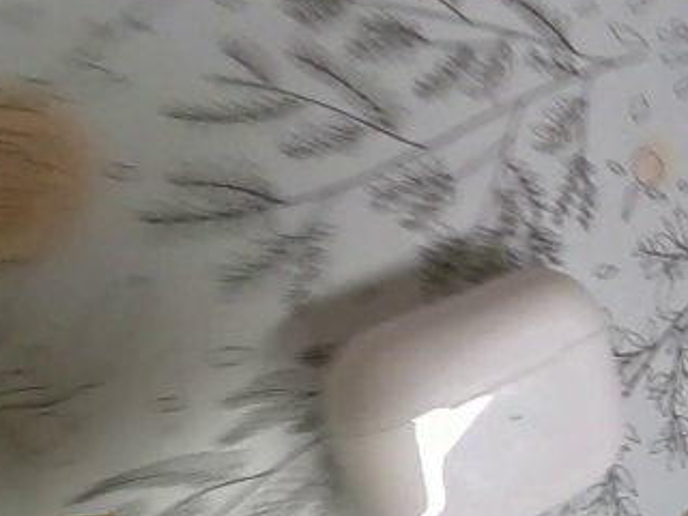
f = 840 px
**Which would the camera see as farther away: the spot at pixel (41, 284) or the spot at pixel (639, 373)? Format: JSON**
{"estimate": "spot at pixel (639, 373)"}

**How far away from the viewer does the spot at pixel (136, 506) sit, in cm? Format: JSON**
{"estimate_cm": 14.2}

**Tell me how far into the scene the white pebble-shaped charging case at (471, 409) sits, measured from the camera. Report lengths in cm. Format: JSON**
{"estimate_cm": 14.2}

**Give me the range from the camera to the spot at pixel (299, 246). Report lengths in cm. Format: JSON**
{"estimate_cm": 15.7}

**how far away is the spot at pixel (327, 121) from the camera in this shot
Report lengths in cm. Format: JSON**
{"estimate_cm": 16.1}

